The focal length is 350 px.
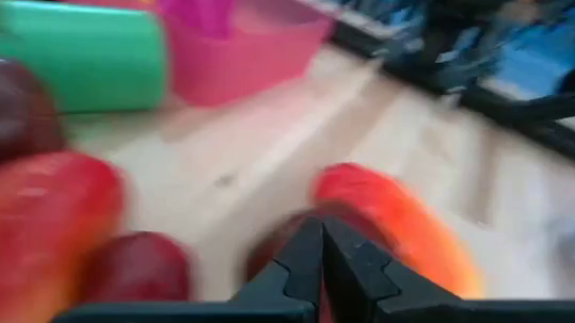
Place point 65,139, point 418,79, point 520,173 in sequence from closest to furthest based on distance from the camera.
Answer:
point 65,139
point 520,173
point 418,79

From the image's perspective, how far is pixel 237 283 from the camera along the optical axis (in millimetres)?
191

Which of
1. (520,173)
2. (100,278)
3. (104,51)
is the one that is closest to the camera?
(100,278)

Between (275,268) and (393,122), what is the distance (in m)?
0.34

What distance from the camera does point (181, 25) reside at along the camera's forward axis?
10.49 inches

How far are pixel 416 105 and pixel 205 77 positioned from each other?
0.27 metres

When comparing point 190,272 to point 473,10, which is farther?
point 473,10

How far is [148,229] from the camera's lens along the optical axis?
0.20 metres

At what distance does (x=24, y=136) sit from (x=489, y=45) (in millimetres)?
502

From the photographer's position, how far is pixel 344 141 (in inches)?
12.81

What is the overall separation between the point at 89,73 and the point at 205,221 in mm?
125

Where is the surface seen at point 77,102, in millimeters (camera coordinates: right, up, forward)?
(-144, 40, 238)

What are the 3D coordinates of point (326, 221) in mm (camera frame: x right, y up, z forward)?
(12, -18, 101)

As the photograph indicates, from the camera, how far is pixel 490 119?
1.446 feet

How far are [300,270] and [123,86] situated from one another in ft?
0.74

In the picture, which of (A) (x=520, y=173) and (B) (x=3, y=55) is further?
(A) (x=520, y=173)

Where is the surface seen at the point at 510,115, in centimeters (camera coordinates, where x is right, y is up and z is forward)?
(28.1, 5.8, 43.0)

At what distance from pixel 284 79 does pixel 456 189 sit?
0.668ft

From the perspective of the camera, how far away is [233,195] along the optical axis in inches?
9.42

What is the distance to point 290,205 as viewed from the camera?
24.7 centimetres

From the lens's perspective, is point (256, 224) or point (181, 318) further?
point (256, 224)

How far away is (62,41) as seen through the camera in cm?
22.0

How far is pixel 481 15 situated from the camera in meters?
0.40
